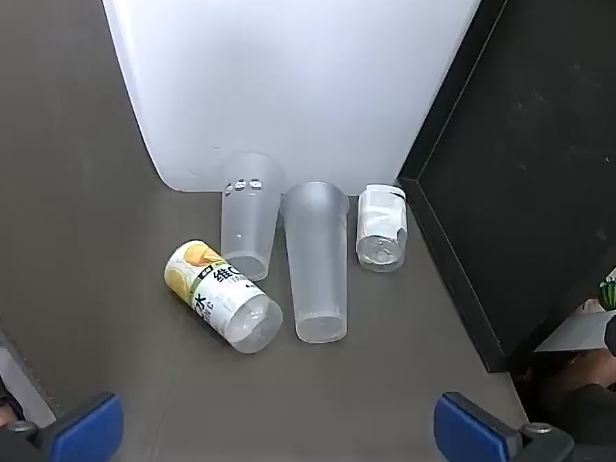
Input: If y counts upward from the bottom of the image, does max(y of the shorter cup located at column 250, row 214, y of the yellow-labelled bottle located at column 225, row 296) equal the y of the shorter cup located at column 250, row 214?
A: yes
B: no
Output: A
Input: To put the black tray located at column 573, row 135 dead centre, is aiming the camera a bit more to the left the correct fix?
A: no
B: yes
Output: A
